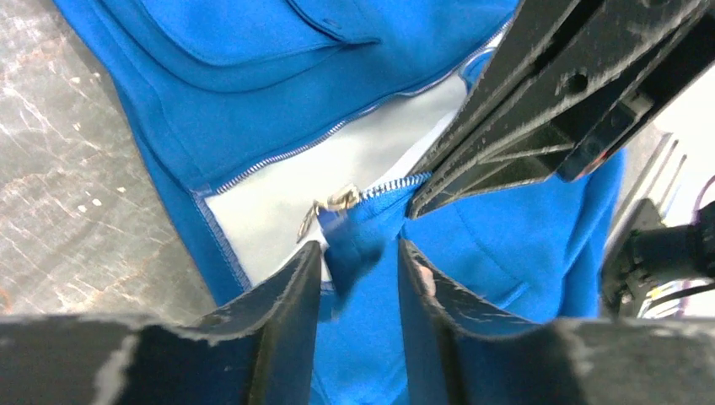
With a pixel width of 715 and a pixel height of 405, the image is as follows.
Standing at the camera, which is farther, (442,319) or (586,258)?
(586,258)

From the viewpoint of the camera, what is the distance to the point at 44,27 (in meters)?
0.206

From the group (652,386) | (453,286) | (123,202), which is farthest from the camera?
(123,202)

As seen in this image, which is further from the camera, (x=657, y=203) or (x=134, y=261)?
(x=657, y=203)

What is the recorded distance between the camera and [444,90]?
0.347 meters

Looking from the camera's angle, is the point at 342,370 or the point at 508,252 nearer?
the point at 342,370

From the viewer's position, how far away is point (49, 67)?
0.665 ft

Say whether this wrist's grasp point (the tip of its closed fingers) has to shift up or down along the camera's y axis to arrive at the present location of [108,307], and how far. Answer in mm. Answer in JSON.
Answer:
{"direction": "down", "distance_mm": 36}

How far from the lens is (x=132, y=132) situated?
21.2 centimetres

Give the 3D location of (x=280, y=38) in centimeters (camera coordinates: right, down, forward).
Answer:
(-5.8, -11.4, 25.1)

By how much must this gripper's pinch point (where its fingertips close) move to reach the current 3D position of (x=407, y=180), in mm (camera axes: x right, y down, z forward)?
(20, -28, 4)

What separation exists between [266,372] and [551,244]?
31.1 cm

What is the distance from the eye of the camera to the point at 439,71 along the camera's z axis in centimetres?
34.2

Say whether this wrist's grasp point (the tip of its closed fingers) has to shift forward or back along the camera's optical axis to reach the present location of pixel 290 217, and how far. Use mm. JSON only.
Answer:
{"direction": "forward", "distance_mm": 99}

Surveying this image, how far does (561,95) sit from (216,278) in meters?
0.198

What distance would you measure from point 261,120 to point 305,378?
0.183 m

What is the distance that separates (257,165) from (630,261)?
439 millimetres

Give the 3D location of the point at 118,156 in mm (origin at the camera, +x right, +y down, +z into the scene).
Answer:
(-141, -27, 209)

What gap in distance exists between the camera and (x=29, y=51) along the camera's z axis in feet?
0.656

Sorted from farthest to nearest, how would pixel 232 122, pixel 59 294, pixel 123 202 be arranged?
pixel 232 122
pixel 123 202
pixel 59 294

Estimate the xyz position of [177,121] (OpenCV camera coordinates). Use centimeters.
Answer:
(-11.4, -5.0, 22.2)

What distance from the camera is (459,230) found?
30.8cm

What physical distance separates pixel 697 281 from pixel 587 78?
0.418m

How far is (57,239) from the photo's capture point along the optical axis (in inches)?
7.36

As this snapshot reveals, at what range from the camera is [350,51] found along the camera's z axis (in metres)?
0.298

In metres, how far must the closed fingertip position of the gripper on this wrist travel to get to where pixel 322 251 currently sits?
0.015

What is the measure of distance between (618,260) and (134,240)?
477 mm
